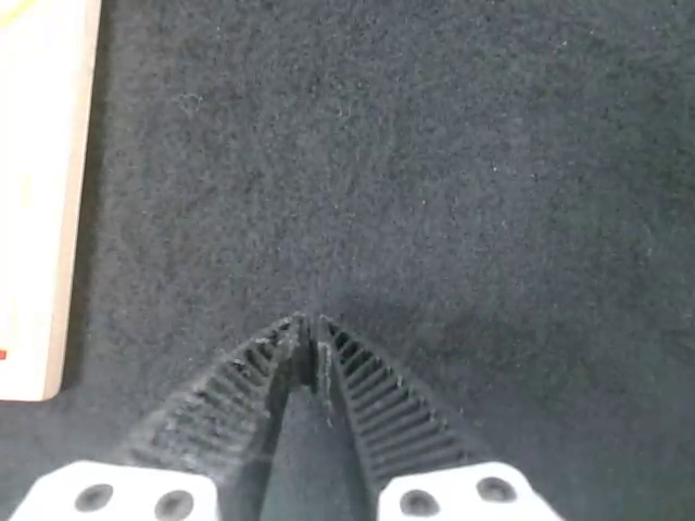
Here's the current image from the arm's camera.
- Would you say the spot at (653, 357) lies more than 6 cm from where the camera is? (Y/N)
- Y.
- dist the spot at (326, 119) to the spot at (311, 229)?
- 3.1 cm.
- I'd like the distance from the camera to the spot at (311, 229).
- 14.0 cm.
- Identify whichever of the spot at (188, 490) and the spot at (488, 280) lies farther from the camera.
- The spot at (488, 280).
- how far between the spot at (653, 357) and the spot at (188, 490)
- 12.9 cm.
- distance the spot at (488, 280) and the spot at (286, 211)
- 6.1 cm.
